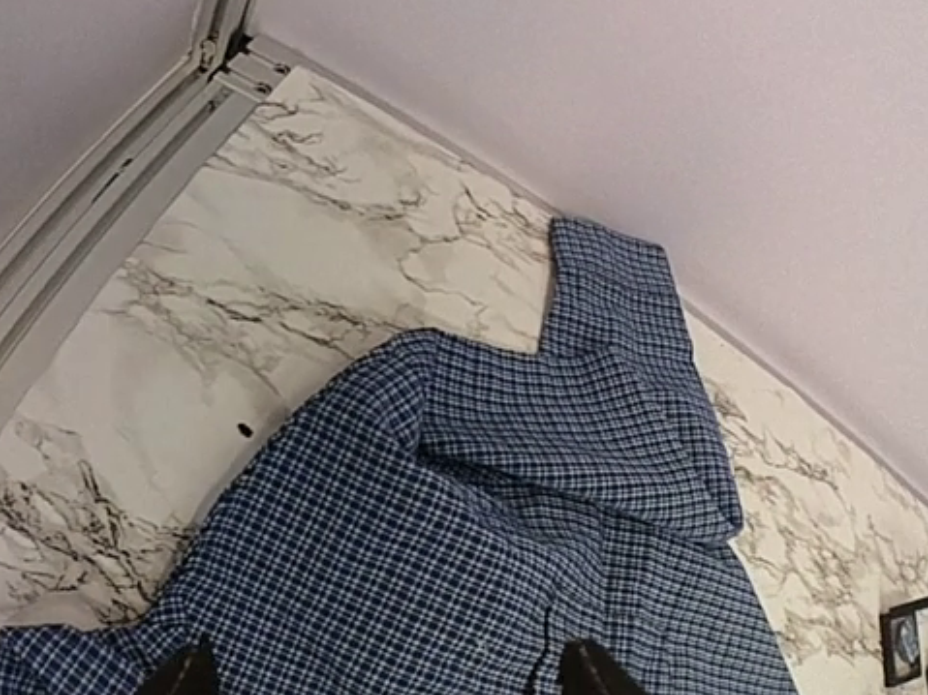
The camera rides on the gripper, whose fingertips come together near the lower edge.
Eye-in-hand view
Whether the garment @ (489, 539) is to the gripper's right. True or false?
True
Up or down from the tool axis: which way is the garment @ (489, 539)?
Down
